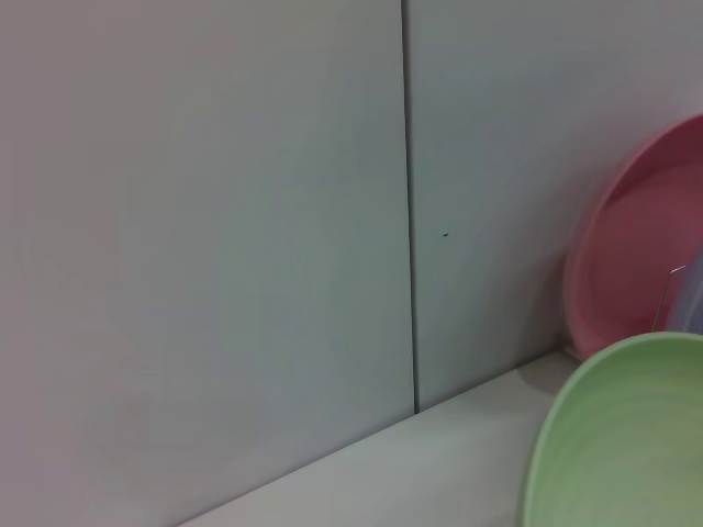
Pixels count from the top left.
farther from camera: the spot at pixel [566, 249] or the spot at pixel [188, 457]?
spot at pixel [566, 249]
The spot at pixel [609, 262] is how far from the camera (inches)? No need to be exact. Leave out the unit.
18
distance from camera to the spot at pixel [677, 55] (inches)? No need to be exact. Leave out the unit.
18
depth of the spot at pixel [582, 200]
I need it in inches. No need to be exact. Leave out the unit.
19
